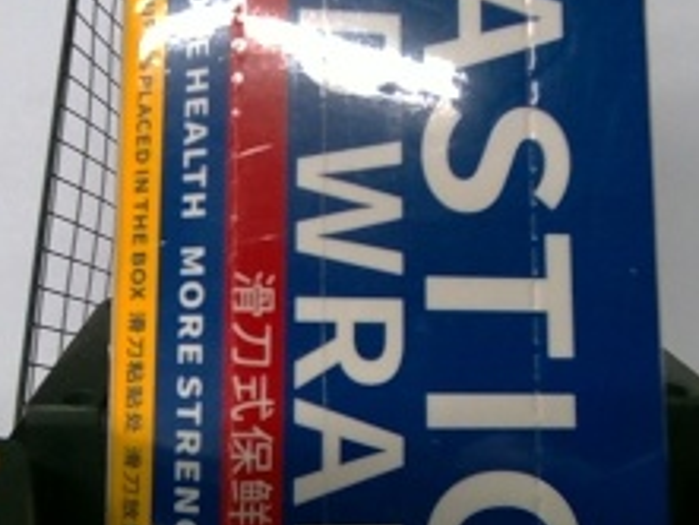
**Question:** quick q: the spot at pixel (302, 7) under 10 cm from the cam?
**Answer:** yep

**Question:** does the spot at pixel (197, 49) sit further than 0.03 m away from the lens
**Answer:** yep

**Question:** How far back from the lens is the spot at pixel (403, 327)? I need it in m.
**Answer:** Estimated at 0.065 m.

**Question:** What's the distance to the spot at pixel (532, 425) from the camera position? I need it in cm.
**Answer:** Roughly 6.6 cm.

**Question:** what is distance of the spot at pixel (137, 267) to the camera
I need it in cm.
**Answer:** Depth: 6.5 cm.

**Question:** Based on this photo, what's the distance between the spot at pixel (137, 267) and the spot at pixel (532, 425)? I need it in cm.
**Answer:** Looks like 4.0 cm.

